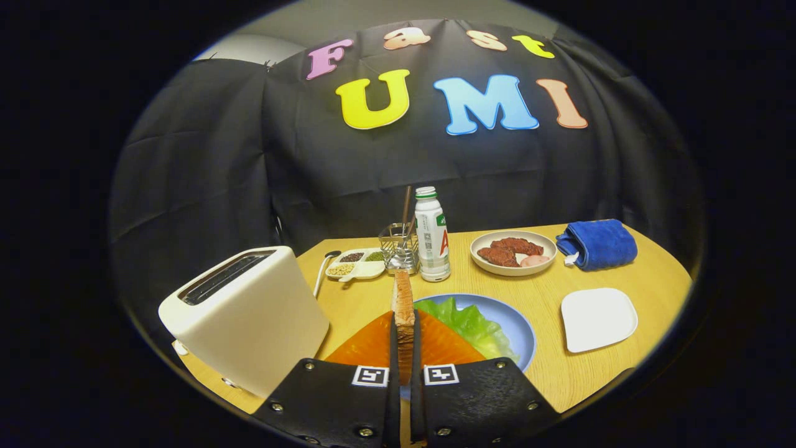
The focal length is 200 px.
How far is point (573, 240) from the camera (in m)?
0.36
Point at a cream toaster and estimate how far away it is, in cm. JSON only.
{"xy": [248, 315], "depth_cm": 13.2}
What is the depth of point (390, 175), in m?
0.71
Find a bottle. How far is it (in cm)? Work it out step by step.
Position in the image: (431, 236)
Edges: (417, 235), (447, 232)
Size in pixels = √((447 − 417)² + (235 − 232)²) = 30 px
True size ≈ 5.5 cm
Depth = focal length × true size ÷ size in pixels = 200 × 5.5 ÷ 30 = 36.7 cm
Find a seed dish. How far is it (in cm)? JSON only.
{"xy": [356, 264], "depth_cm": 49.3}
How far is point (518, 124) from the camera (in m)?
0.55
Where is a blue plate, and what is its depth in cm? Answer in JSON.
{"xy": [518, 327], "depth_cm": 20.1}
